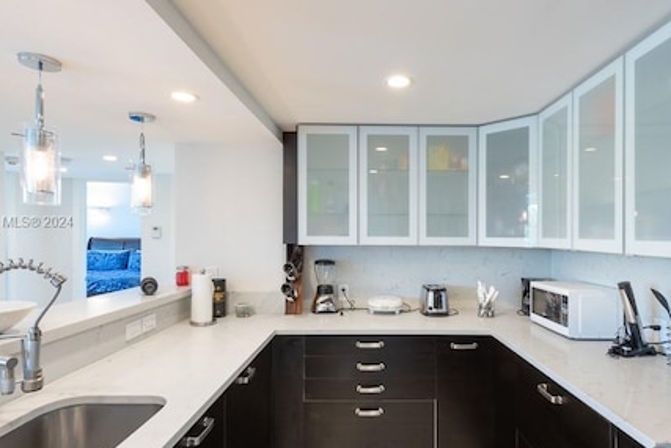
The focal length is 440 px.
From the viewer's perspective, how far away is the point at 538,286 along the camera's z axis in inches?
100

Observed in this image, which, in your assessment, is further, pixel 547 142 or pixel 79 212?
pixel 79 212

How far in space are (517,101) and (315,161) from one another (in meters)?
1.32

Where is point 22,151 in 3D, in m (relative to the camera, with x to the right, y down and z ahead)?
(-1.07, -0.25, 1.64)

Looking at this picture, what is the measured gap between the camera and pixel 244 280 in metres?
3.14

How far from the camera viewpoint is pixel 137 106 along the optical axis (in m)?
2.26

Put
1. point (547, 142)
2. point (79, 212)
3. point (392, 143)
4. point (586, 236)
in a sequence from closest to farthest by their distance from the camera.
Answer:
point (586, 236) < point (547, 142) < point (392, 143) < point (79, 212)

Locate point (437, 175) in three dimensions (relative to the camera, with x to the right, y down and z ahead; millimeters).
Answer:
(696, -327, 2911)

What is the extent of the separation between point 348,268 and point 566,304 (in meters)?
1.52

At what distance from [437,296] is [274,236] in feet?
3.92

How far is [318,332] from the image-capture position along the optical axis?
2603 mm

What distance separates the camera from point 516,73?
195 centimetres

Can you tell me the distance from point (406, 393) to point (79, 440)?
162 cm

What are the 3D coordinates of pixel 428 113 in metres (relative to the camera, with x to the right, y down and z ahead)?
(0.57, -0.66, 2.63)

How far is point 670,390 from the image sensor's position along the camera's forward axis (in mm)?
1412

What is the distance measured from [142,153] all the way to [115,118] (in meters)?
0.26

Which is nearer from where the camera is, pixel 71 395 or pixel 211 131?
pixel 71 395

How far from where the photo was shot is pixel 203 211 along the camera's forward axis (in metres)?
3.17

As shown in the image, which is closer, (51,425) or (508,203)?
(51,425)

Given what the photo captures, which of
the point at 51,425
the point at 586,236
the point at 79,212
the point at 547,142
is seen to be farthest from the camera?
the point at 79,212

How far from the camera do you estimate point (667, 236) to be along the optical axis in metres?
1.46

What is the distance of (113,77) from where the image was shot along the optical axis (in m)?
1.84

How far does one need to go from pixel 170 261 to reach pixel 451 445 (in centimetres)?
420
